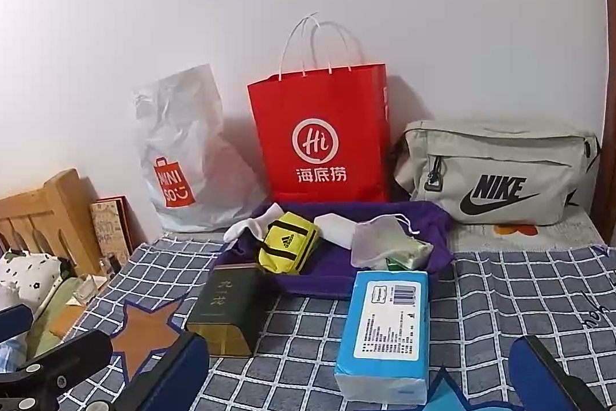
### The wooden headboard seen at (57, 210) doesn't move. Which way, right or left, does the purple towel seen at (331, 283) need to travel in the image to reach it?
left

### For the wooden headboard seen at (57, 210) to end up at the tissue pack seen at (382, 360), does it shift right or left?
right

### To reach the purple towel seen at (331, 283), which is stationary, would the wooden headboard seen at (57, 210) move closer to the camera or farther from the camera?
closer

### Look at the wooden headboard seen at (57, 210). Is the tissue pack closer to the camera than that, or farther?
closer

### Is the width of the tissue pack under 4.3 centimetres?
nope

